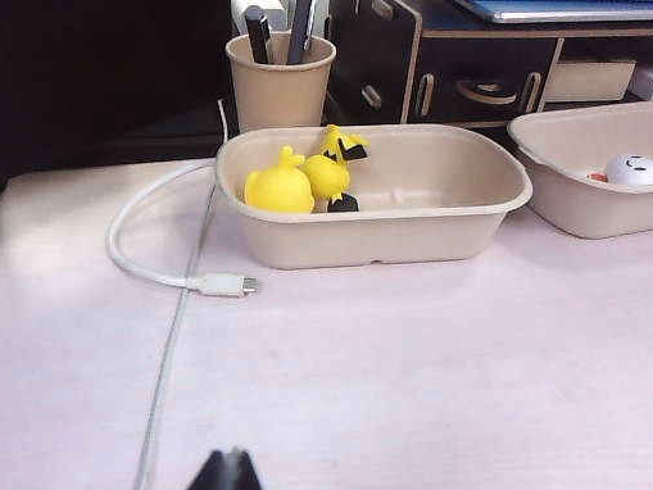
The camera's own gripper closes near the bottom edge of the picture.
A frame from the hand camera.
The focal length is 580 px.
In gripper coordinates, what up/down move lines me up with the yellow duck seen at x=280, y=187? The gripper's vertical error to the yellow duck seen at x=280, y=187, expressed in its own frame, is 56 mm down.
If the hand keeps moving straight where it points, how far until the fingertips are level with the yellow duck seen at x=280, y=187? The approach-axis offset between the TCP and the yellow duck seen at x=280, y=187 is 238 mm.
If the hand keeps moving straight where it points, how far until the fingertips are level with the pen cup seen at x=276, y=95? The approach-axis offset between the TCP and the pen cup seen at x=276, y=95 is 310 mm.
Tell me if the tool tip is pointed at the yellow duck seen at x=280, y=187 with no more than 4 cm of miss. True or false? False
